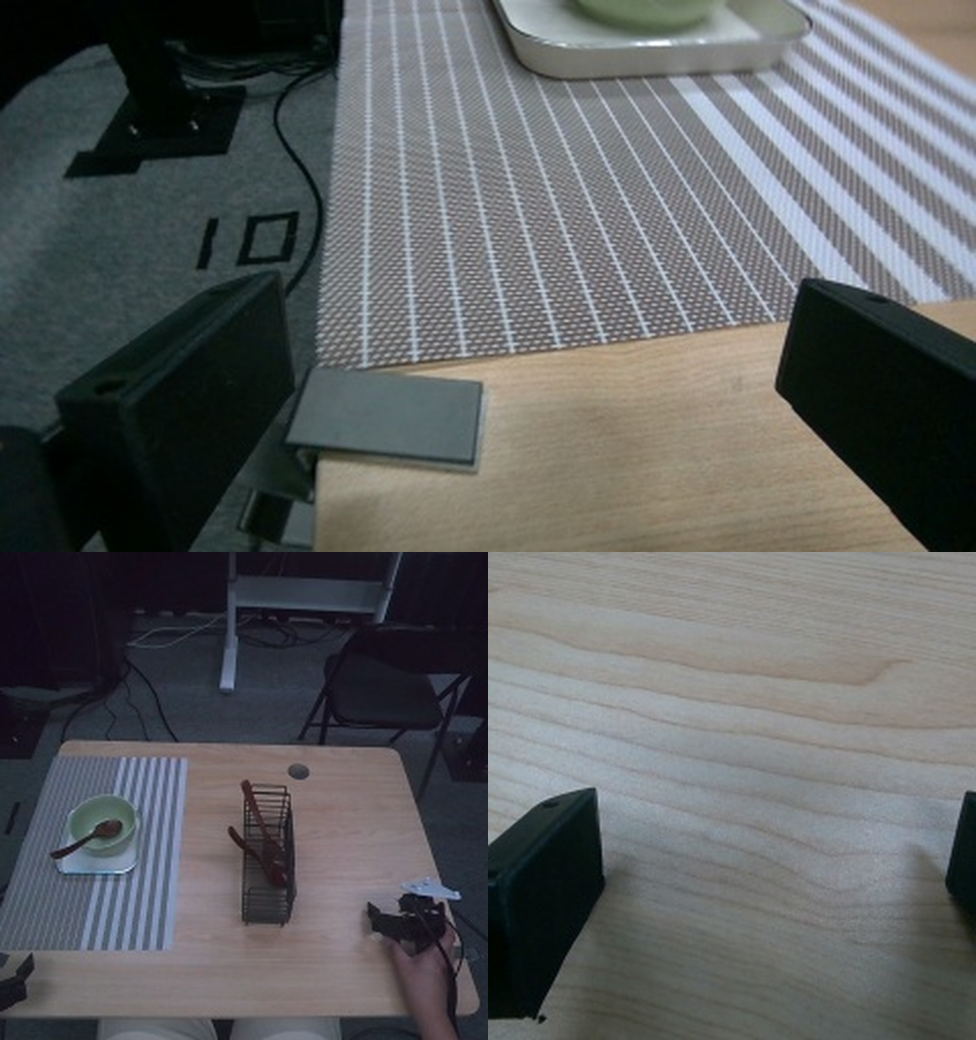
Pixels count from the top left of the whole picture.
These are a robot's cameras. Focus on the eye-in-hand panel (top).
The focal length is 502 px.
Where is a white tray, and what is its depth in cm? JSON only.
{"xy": [643, 45], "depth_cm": 21.8}
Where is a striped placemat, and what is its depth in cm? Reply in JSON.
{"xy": [554, 173], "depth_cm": 18.6}
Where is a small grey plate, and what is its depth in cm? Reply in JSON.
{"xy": [386, 417], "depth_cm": 11.8}
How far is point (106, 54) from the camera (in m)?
1.53
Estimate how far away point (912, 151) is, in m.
0.20
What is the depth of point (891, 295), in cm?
15.1
